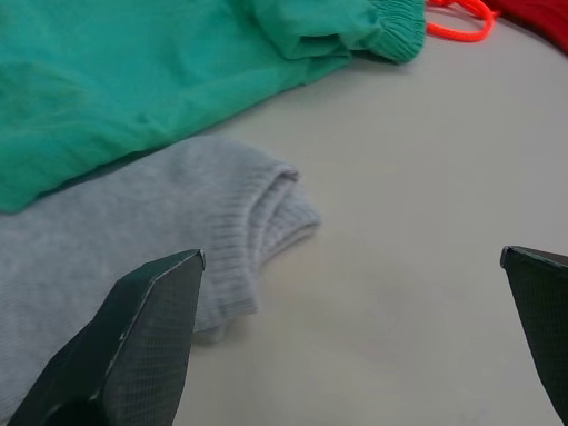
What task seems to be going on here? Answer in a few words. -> Handling or sorting clothes
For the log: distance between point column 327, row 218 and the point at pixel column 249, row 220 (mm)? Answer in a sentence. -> The estimated distance from the point at pixel column 249, row 220 to point column 327, row 218 is 37 mm.
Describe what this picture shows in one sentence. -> Two dark gripper fingers are over a pale surface with a green fabric item with a gathered cuff, a grey knit item with a ribbed end, and a bit of orange cord and red material at the top right.
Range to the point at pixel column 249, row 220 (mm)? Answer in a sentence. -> The range from the camera to the point at pixel column 249, row 220 is 157 mm.
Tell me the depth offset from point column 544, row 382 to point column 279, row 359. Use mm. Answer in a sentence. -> With point column 544, row 382 set to zero depth, point column 279, row 359 sits at 60 mm.
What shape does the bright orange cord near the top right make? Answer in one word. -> Loop
